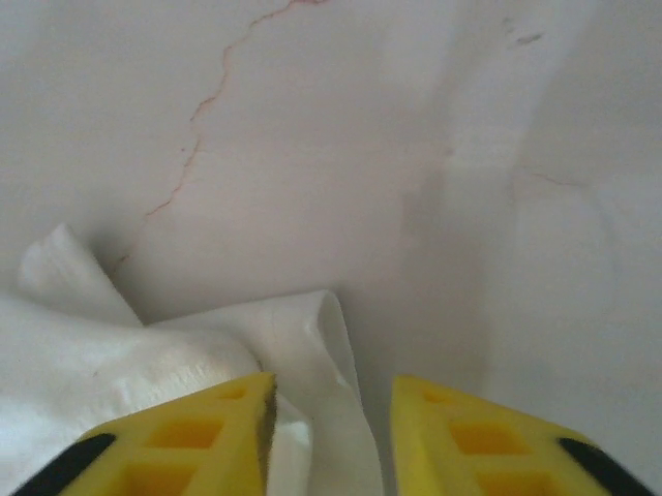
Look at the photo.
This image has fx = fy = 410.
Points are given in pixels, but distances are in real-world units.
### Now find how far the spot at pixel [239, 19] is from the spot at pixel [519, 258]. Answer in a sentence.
The spot at pixel [519, 258] and the spot at pixel [239, 19] are 10.1 centimeters apart.

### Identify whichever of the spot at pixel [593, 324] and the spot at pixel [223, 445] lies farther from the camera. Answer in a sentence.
Measured from the camera, the farther of the spot at pixel [593, 324] and the spot at pixel [223, 445] is the spot at pixel [593, 324].

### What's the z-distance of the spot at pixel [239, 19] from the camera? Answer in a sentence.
The camera is separated from the spot at pixel [239, 19] by 11.6 centimeters.

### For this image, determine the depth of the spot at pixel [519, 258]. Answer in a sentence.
By my estimate, the spot at pixel [519, 258] is 10.0 centimeters from the camera.

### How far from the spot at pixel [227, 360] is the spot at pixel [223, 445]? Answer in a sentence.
The spot at pixel [227, 360] lies at a distance from the spot at pixel [223, 445] of about 4.5 centimeters.

